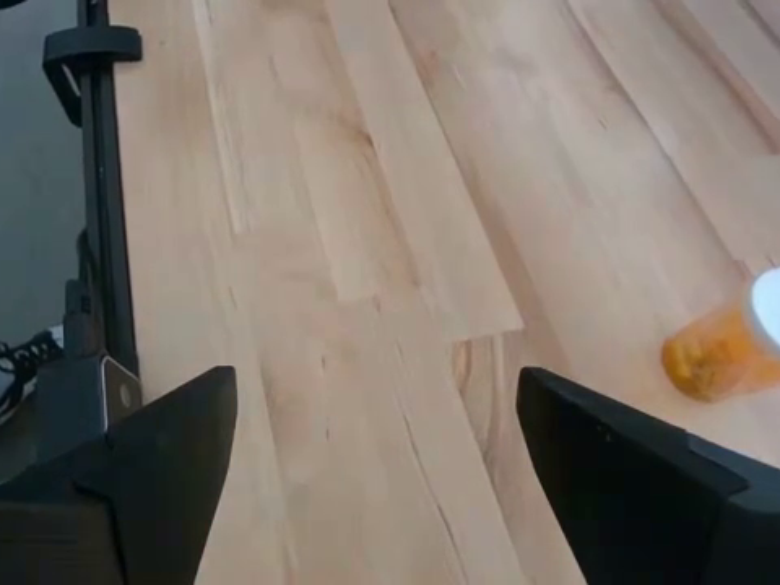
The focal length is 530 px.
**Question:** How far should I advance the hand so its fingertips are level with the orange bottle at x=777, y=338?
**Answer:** ~9.1 cm.

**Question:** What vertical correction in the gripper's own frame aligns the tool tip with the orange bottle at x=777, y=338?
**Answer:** 3.2 cm down.

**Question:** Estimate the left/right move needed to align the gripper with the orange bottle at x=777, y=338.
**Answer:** 16.2 cm right.

